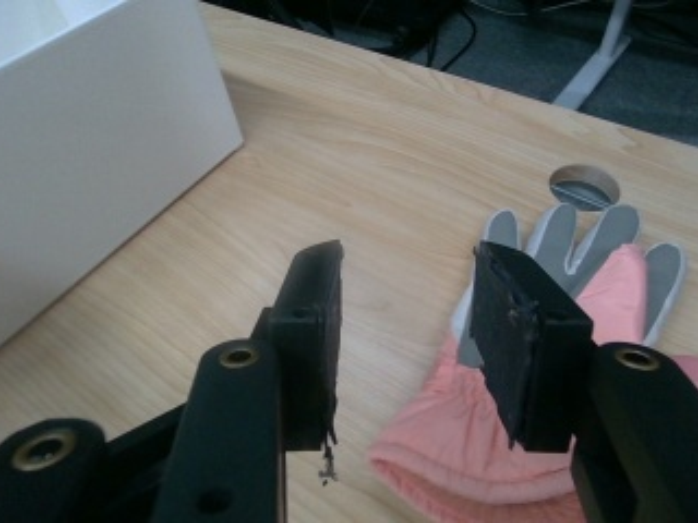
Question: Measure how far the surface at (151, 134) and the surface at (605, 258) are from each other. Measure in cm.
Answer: About 30.9 cm apart.

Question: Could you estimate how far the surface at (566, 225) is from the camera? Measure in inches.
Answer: 11.6 in from the camera.

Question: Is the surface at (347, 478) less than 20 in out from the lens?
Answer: Yes.

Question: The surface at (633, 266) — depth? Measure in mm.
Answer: It's about 237 mm away.

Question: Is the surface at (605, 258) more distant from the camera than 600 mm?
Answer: No.

